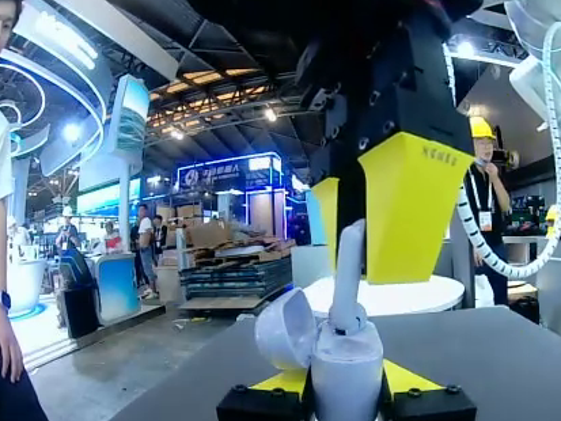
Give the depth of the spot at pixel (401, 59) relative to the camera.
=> 0.07 metres
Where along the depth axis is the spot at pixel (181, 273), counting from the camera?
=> 3.15 metres
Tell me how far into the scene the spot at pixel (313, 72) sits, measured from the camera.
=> 0.12 metres
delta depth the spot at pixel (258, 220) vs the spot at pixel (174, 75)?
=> 1.94 metres
